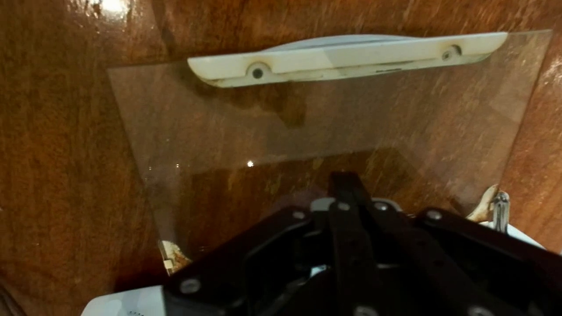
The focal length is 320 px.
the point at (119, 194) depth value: 23.3 cm
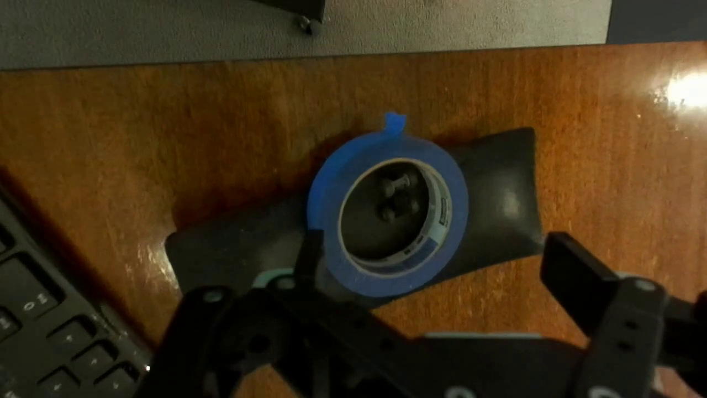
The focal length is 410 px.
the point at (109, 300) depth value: 24.7 cm
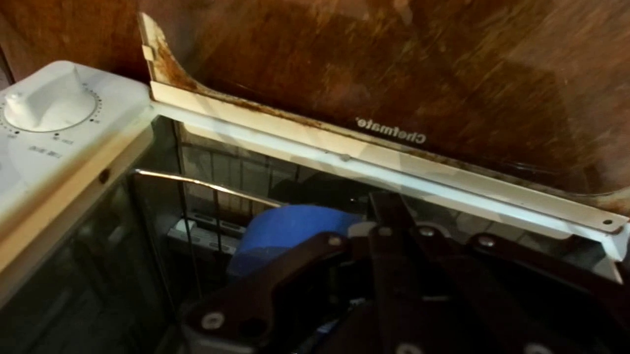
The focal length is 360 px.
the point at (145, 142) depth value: 20.6 cm
